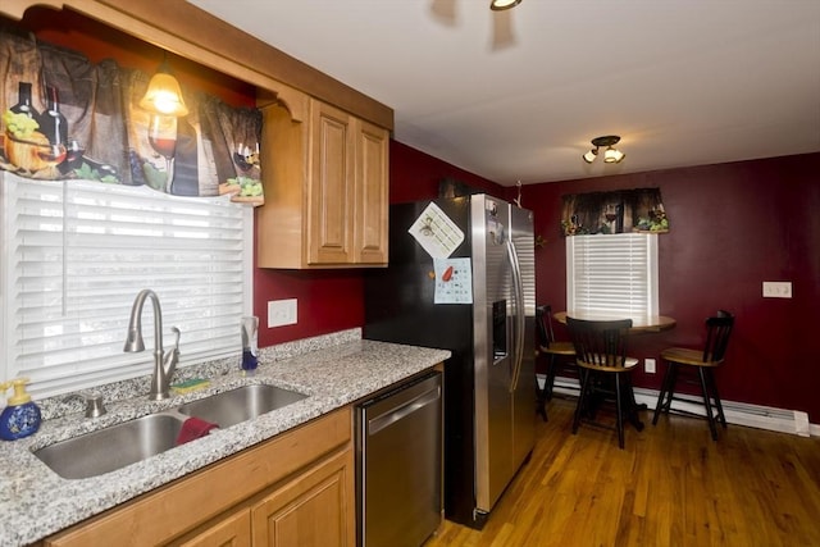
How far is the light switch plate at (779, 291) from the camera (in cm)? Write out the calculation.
Opposite edges: (762, 289), (792, 290)
True size: about 25.4 cm
Size in pixels = sqrt((792 - 762)^2 + (290 - 289)^2) = 30 px
Focal length: about 410 px
Depth = focal length * true size / size in pixels = 410 * 25.4 / 30 = 347.1 cm
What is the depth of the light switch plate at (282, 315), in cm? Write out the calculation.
Opposite edges: (267, 313), (297, 313)
True size: about 15.9 cm
Size in pixels = 297 - 267 = 30 px
Depth = focal length * true size / size in pixels = 410 * 15.9 / 30 = 217.3 cm
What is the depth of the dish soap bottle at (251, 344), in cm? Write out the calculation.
Opposite edges: (249, 315), (249, 371)
True size: about 25.9 cm
Size in pixels = 371 - 315 = 56 px
Depth = focal length * true size / size in pixels = 410 * 25.9 / 56 = 189.6 cm
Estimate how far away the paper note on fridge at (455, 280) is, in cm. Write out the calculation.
Opposite edges: (453, 257), (453, 304)
True size: about 24.6 cm
Size in pixels = 304 - 257 = 47 px
Depth = focal length * true size / size in pixels = 410 * 24.6 / 47 = 214.6 cm
